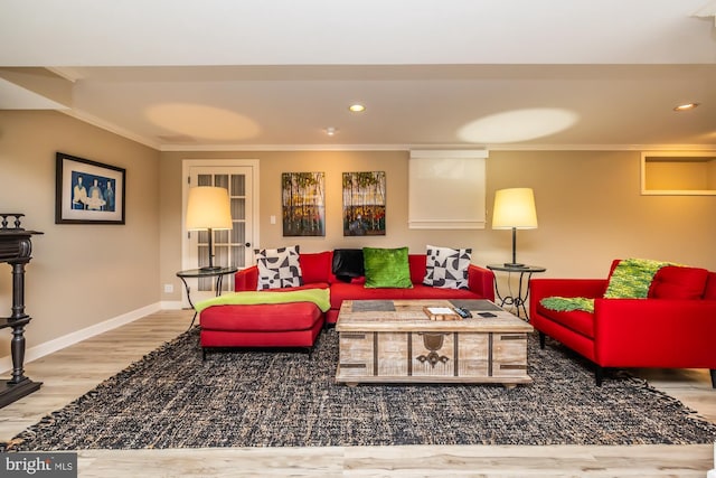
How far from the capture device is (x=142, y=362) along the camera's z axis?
107 inches

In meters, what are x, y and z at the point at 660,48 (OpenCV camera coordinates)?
(1.62, -1.02, 1.78)

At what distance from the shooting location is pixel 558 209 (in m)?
4.59

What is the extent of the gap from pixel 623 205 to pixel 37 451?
243 inches

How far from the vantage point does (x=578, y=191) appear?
4578 mm

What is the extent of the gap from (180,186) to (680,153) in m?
6.86

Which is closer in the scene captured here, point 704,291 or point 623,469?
point 623,469

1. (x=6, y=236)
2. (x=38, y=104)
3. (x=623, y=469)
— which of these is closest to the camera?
(x=623, y=469)

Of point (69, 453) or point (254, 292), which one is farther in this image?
point (254, 292)

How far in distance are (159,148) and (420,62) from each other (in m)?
4.05

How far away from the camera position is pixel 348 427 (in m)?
1.80

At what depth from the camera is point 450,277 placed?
3.74 m

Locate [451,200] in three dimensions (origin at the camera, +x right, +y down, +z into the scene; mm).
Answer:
(1286, -524, 4574)

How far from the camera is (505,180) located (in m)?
4.59

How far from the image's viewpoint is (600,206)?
4578mm

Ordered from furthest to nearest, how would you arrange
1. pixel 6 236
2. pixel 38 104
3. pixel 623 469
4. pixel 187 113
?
pixel 187 113
pixel 38 104
pixel 6 236
pixel 623 469

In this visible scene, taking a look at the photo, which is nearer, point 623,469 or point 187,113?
point 623,469

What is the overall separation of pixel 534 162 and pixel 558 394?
3369 millimetres

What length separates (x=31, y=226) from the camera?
9.20 feet

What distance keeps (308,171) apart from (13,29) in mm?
3121

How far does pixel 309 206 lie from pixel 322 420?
3131 millimetres

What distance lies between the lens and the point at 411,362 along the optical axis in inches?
88.0

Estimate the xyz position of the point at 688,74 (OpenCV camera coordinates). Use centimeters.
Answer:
(249, -124, 250)
